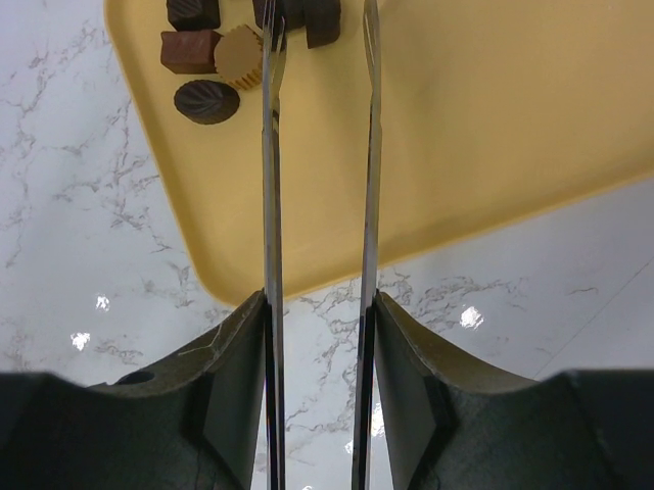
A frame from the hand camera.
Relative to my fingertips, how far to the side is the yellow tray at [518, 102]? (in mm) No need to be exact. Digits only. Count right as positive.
97
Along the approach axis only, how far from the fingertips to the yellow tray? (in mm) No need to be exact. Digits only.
97
